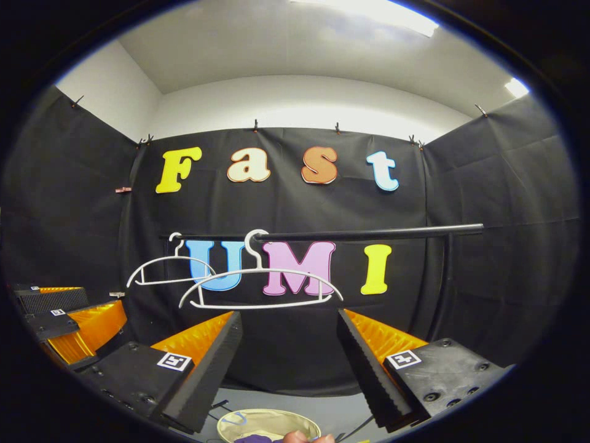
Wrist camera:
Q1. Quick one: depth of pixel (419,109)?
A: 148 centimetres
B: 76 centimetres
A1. A

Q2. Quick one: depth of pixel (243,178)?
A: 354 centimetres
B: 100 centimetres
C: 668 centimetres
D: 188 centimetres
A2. B

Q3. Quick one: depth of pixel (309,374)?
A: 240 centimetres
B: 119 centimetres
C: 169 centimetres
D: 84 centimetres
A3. D

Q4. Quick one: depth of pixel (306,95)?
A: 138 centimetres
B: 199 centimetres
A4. A

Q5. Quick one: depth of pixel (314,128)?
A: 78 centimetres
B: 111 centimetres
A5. B

